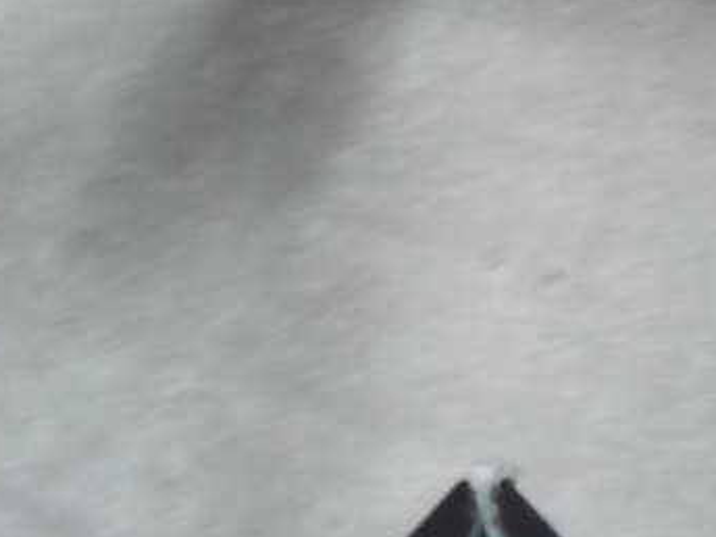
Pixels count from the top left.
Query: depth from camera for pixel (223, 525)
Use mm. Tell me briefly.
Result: Pixel (223, 525) has a depth from the camera of 368 mm.
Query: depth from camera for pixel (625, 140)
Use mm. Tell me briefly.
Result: Pixel (625, 140) has a depth from the camera of 378 mm.
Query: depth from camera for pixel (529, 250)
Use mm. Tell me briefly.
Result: Pixel (529, 250) has a depth from the camera of 373 mm.
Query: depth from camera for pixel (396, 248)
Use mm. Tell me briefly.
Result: Pixel (396, 248) has a depth from the camera of 396 mm.
